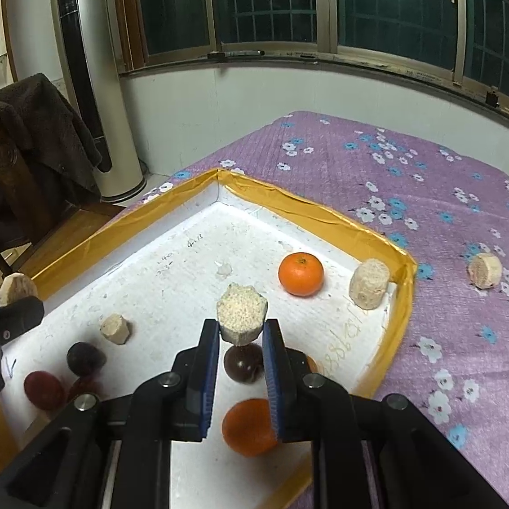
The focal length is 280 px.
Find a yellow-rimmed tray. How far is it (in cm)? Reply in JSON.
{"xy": [406, 286], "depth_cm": 16.6}
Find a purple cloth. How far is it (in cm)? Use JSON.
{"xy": [466, 179], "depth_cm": 34.8}
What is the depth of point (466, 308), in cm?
18.3
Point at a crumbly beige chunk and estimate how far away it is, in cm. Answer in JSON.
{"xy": [242, 312], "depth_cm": 12.0}
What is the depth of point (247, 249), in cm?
24.7
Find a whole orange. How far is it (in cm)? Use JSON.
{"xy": [300, 274], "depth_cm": 19.5}
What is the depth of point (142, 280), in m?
0.226
